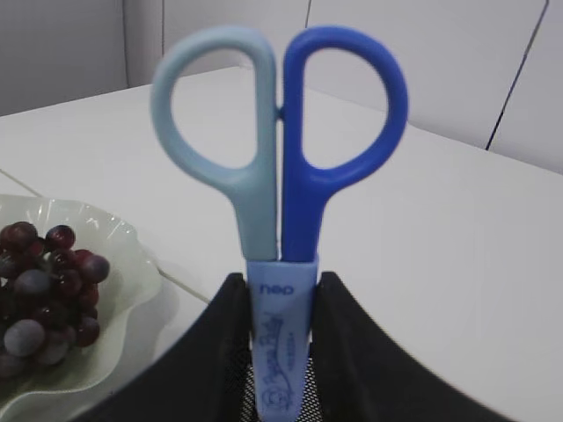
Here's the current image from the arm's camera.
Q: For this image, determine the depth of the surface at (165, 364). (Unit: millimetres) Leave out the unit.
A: 75
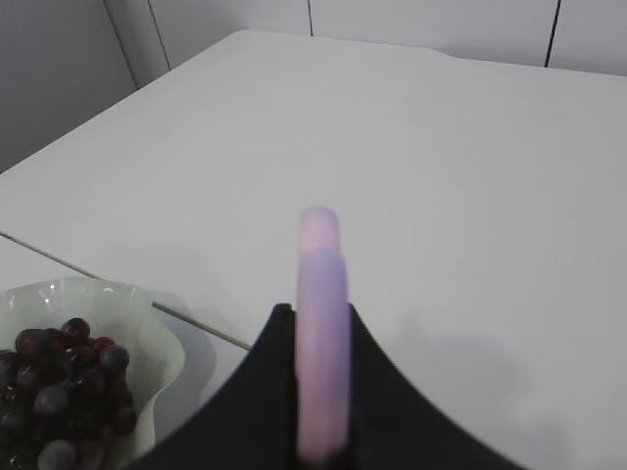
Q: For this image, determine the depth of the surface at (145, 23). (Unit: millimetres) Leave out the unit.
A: 1094
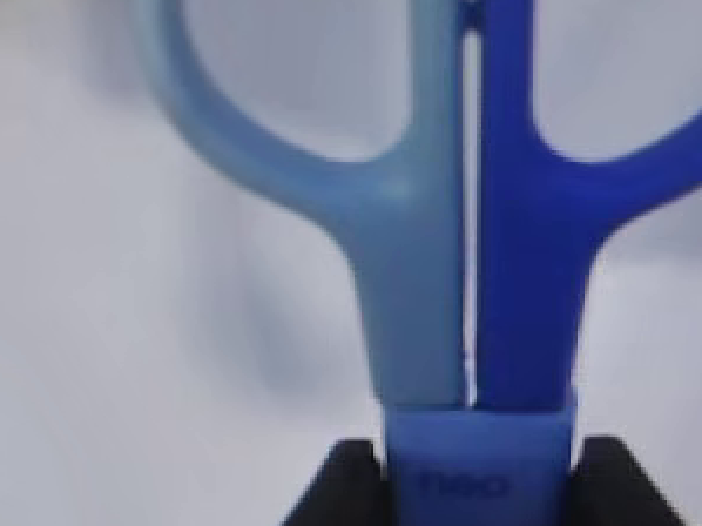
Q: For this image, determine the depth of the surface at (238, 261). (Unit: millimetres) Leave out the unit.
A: 177
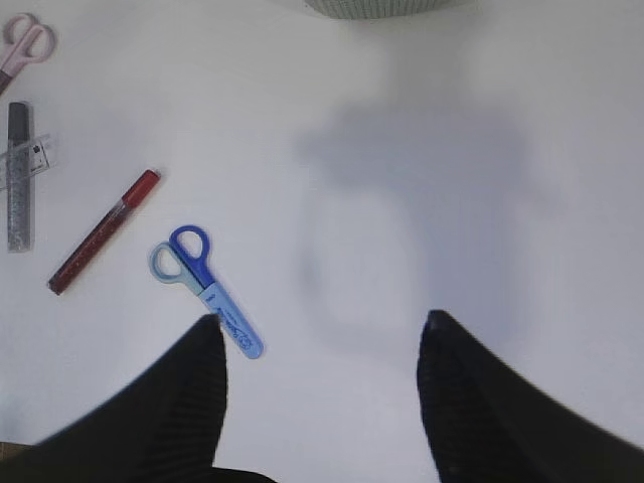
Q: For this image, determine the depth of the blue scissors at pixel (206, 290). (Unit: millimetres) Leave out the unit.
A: 396
